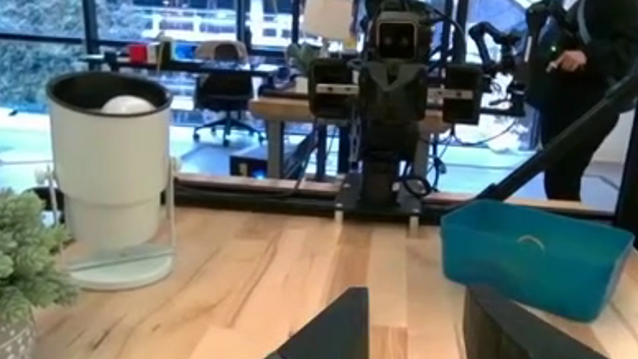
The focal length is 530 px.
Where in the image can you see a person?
(592, 50)

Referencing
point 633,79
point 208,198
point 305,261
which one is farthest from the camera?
point 208,198

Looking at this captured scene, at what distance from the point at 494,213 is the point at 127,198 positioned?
42.1cm

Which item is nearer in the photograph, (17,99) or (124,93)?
(124,93)

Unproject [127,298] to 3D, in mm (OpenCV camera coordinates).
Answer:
(-182, 115, 524)

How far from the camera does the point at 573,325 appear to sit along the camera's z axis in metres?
0.483

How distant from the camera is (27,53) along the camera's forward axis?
4650 mm

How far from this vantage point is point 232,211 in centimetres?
79.3

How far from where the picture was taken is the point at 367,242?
680 millimetres

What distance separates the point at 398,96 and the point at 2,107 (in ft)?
16.644

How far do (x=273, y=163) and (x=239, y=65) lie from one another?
224.7 cm

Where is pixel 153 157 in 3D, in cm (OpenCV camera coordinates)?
(-15.9, -2.0, 54.0)

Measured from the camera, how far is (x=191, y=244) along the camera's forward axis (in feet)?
2.189

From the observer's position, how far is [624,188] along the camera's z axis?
2.353 feet

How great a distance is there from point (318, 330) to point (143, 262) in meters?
0.532

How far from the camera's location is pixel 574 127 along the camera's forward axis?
700 millimetres

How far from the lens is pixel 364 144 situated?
72.9 cm

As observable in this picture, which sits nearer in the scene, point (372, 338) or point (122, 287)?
point (372, 338)
